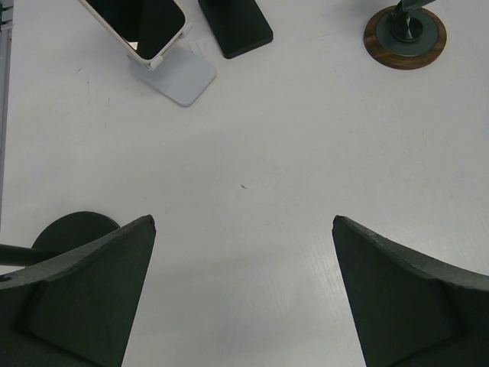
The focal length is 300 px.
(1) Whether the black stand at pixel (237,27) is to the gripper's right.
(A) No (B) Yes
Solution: (A) No
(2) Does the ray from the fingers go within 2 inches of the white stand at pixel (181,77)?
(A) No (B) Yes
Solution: (A) No
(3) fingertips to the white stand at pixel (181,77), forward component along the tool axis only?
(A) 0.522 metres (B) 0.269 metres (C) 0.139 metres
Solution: (B) 0.269 metres
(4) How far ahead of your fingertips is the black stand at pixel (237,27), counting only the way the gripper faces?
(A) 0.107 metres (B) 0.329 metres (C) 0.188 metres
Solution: (B) 0.329 metres
